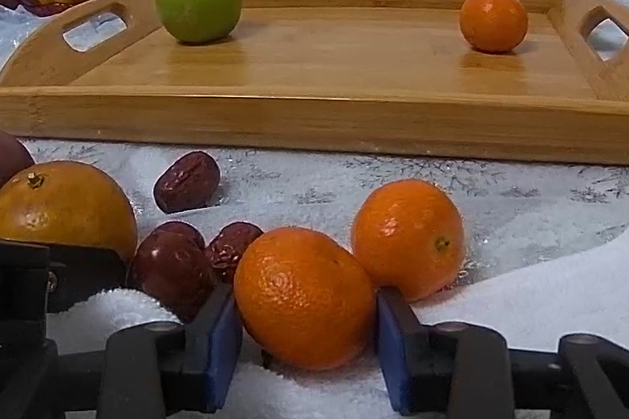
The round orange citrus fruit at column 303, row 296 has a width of 3.6 cm.
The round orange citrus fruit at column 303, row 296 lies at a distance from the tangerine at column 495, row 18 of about 26.2 cm.
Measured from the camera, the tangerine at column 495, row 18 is 33.7 cm away.
